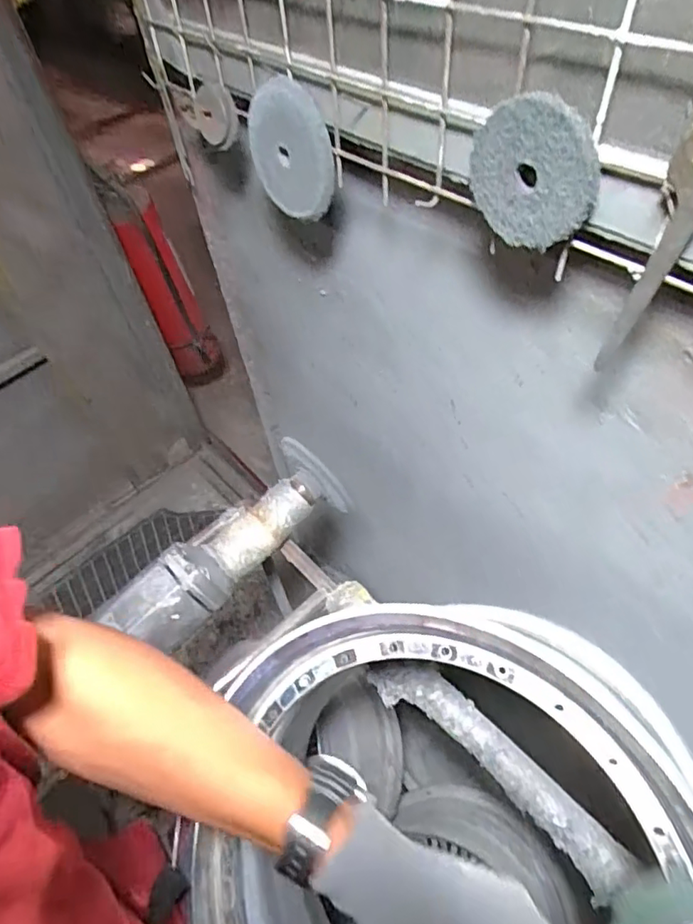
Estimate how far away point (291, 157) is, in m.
0.50
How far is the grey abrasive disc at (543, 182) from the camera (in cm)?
35.2
